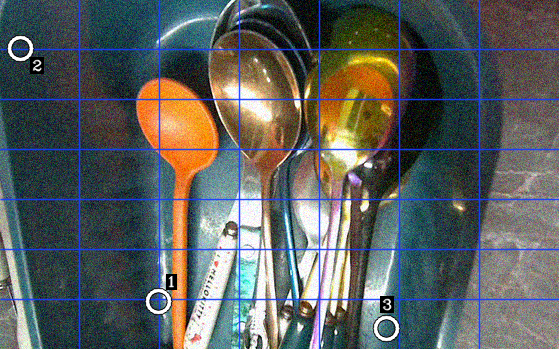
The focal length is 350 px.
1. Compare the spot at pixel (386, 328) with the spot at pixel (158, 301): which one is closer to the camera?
the spot at pixel (386, 328)
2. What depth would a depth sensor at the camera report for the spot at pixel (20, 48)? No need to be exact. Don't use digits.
thirteen centimetres
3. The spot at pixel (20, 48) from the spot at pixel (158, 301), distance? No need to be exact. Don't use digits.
fourteen centimetres
